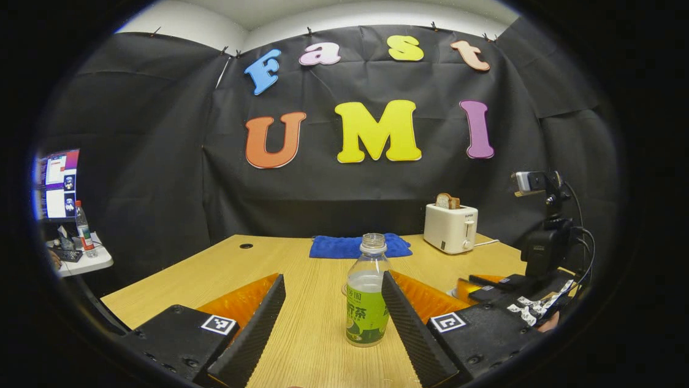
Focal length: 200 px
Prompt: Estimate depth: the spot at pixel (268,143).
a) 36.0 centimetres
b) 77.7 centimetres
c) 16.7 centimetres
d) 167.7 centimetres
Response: b

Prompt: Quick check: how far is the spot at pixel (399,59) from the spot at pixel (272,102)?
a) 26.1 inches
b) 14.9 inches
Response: a

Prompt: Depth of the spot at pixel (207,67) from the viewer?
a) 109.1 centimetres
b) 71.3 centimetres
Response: b

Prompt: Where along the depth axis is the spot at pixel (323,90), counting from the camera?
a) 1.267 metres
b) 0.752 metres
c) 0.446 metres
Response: b

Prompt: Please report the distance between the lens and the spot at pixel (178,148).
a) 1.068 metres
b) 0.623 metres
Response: b

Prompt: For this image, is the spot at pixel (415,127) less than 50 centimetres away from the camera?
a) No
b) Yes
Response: a

